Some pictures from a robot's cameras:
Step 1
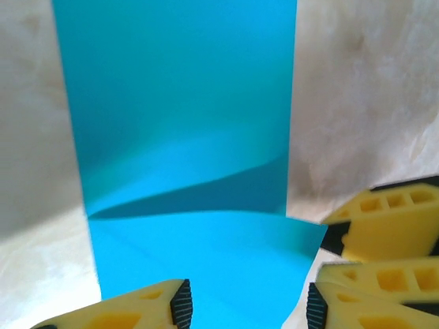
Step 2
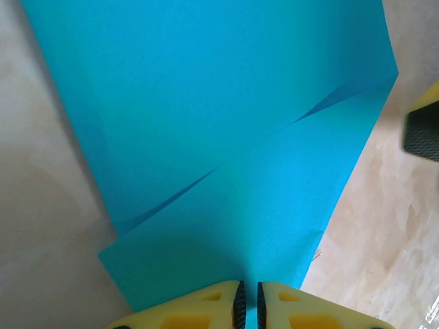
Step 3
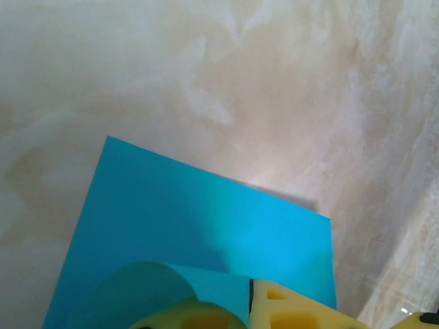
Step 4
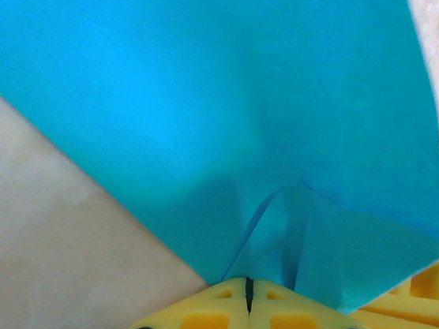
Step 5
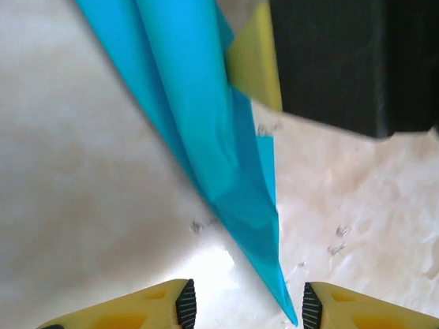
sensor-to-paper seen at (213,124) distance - 11.8cm.
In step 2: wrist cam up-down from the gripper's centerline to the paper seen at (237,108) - 5.4cm up.
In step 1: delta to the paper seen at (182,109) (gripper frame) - 2.8cm left, then 4.3cm up, then 5.8cm forward.
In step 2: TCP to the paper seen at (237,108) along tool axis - 1.0cm.
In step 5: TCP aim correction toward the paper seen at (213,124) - 1.4cm left, then 4.0cm up.
